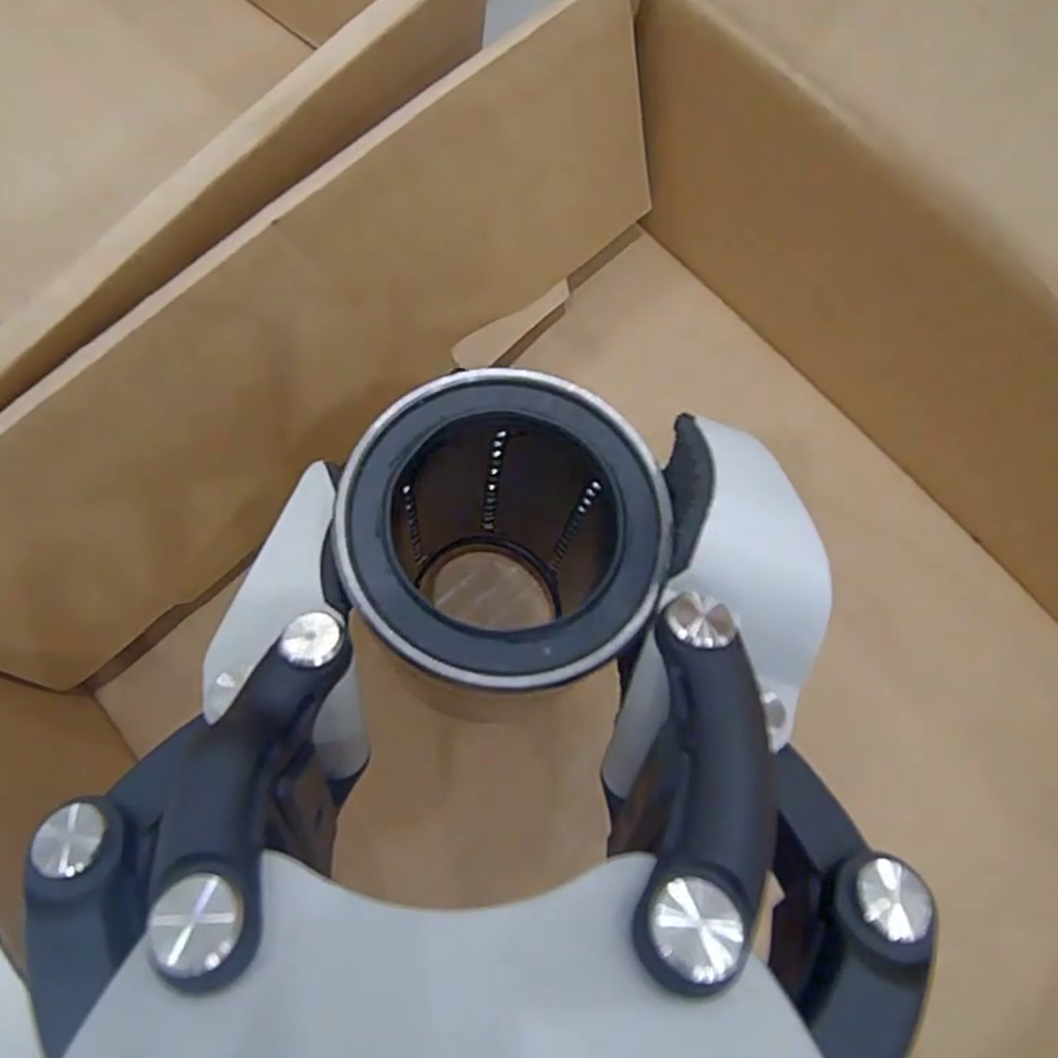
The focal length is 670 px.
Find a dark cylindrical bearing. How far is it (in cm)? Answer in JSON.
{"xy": [515, 467], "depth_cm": 11.8}
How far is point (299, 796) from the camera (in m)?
0.079
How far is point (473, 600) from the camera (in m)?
0.170
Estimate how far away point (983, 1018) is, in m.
0.140
